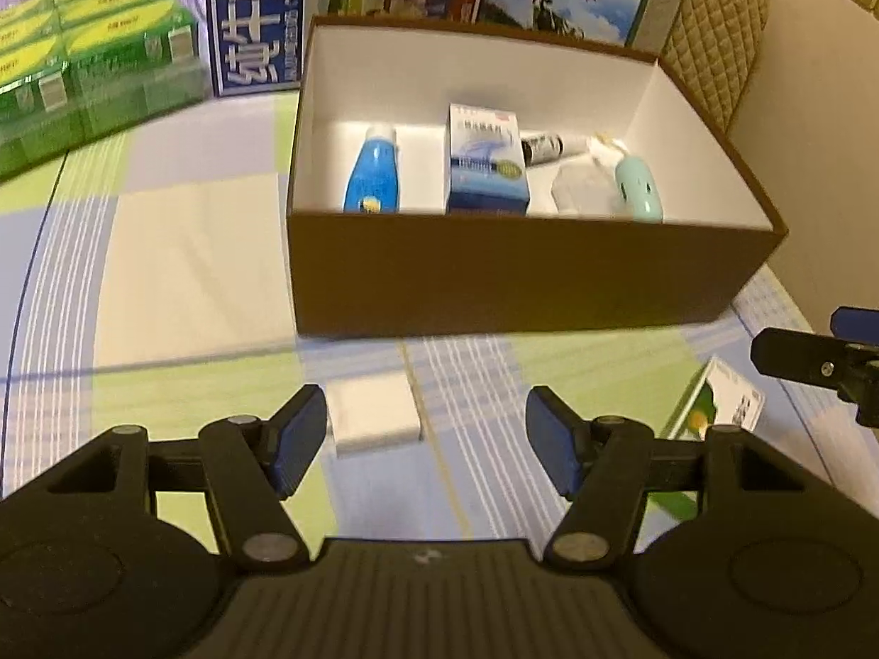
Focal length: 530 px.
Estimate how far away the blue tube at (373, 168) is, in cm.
44.6
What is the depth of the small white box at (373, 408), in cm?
31.5
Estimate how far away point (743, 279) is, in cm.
35.5
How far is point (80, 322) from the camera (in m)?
0.323
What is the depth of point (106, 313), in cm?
33.2
